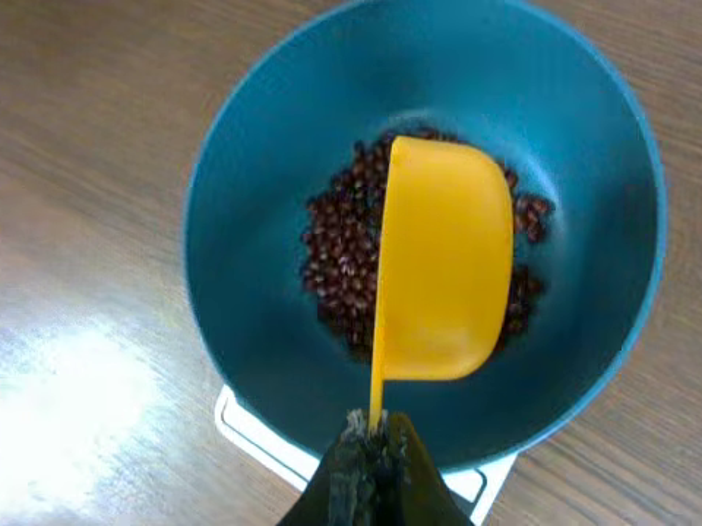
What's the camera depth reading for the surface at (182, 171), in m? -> 0.328 m
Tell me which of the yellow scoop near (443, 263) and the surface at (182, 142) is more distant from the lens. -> the surface at (182, 142)
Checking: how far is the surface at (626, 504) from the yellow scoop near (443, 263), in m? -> 0.191 m
